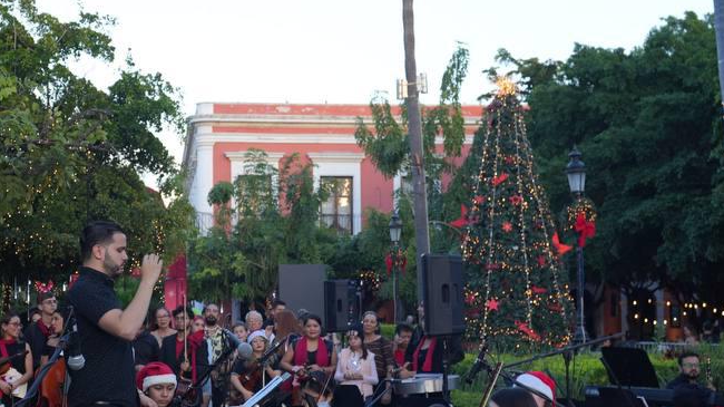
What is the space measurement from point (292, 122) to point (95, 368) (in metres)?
58.0

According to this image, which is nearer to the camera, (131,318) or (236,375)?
(131,318)

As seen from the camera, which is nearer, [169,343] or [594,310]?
[169,343]

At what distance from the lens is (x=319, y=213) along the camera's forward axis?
48736 mm

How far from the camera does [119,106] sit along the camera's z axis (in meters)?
32.5

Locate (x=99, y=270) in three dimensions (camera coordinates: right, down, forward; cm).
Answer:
(-131, 33, 632)

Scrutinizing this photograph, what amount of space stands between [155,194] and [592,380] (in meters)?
17.6

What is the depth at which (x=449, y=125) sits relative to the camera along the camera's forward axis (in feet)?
110

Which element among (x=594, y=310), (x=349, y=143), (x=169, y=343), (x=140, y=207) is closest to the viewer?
(x=169, y=343)

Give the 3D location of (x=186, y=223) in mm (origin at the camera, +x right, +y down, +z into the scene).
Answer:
(-4453, 509, 32227)

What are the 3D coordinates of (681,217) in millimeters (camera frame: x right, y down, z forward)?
(8930, 415, 36917)

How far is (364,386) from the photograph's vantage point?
49.2ft

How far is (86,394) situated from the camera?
6174 mm

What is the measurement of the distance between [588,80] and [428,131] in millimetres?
11337

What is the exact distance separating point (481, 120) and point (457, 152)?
7003 mm

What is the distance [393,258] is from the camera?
3338cm

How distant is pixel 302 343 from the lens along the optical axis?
48.8ft

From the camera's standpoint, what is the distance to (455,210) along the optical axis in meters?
38.4

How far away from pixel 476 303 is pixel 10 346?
40.0 ft

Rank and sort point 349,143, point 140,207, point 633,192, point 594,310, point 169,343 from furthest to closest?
point 349,143 > point 594,310 > point 633,192 > point 140,207 > point 169,343

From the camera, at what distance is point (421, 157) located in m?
24.7

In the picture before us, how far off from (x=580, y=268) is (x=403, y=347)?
196 inches

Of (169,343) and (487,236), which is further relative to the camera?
(487,236)
